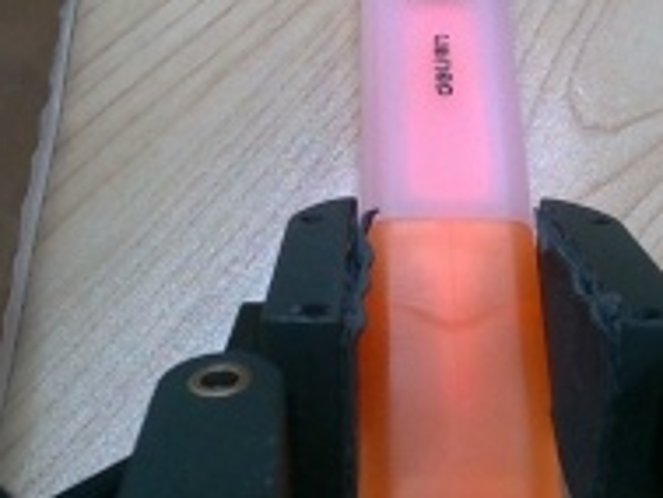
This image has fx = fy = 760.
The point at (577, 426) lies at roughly 82 mm from the camera.
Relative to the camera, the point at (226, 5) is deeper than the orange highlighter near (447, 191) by 47 mm.
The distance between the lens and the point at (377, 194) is 102 mm.
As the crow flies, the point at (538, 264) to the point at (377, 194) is 23 mm.
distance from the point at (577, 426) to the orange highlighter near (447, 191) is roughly 35 mm
